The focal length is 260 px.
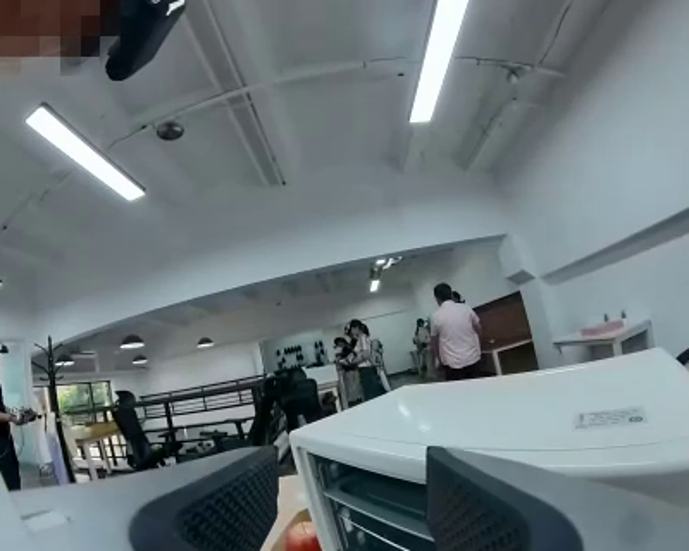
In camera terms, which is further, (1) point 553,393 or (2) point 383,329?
(2) point 383,329

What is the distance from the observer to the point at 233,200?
3.26 meters

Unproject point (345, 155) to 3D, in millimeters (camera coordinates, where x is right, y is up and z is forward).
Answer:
(6, 1495, 3180)

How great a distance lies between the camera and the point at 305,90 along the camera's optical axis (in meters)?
2.22

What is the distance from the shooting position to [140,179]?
2642mm

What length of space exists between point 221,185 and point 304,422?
3.05 m

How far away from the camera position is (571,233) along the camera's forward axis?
220.7 cm

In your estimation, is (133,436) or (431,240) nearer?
(133,436)

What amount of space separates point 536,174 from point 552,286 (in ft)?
4.39

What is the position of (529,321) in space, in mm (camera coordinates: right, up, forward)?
(2461, -530, 2964)

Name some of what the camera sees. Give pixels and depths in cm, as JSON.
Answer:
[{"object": "oven", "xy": [543, 438], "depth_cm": 12.1}]

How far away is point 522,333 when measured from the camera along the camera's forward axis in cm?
326.1

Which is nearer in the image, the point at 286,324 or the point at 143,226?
the point at 143,226

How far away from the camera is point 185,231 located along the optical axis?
3171mm

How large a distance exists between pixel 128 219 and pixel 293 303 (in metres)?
3.01

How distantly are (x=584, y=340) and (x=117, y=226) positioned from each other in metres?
5.66

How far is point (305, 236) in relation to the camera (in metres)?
3.07

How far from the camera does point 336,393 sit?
3074mm
